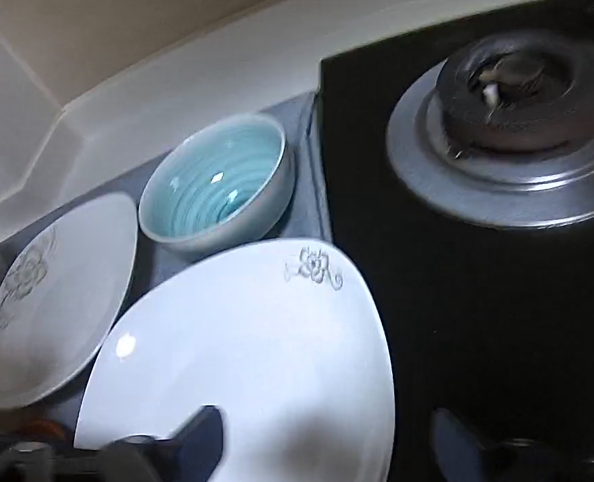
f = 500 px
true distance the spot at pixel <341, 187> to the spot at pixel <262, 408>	6.3 in
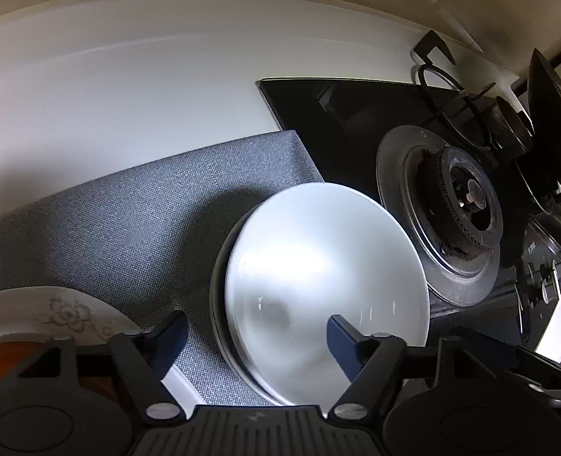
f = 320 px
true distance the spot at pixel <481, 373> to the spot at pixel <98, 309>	6.0 in
